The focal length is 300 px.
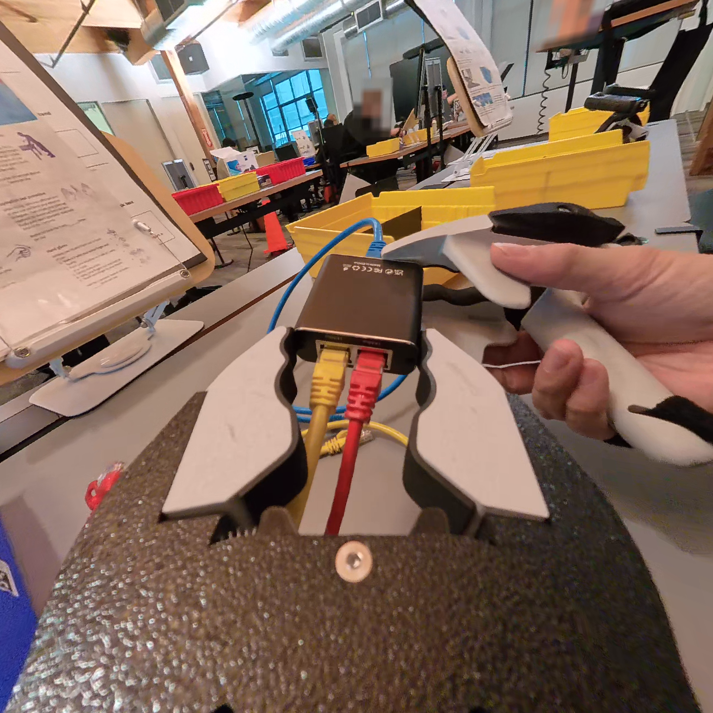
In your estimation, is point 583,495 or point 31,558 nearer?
point 583,495

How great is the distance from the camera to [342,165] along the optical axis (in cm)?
318.9

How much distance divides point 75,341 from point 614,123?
1.173 m

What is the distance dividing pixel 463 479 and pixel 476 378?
3.9 cm

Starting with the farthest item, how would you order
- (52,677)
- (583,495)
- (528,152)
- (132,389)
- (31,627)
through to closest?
(528,152) → (132,389) → (31,627) → (583,495) → (52,677)

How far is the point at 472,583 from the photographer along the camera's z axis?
0.047 m

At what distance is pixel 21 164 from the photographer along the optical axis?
0.347 meters

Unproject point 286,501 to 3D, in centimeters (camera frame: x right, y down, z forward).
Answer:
(-1.7, 3.6, 7.4)

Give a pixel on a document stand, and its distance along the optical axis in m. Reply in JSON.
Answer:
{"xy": [77, 231], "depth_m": 0.367}

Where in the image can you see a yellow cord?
(328, 370)

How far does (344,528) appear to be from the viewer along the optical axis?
0.201 m

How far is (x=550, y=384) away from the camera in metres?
0.140

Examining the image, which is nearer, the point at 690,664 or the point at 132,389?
the point at 690,664

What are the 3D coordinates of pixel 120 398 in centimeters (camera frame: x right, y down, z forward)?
(-31.3, 5.5, 39.7)

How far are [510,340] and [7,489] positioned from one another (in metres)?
0.486

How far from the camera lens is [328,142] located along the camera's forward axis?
346.8 centimetres

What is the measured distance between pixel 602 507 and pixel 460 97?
4.014ft

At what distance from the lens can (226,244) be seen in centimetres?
458.6

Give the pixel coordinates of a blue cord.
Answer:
(377, 250)

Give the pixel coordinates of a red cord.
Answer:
(364, 378)

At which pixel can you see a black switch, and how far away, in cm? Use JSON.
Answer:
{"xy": [362, 293], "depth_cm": 13.5}

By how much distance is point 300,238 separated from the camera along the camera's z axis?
52.8cm
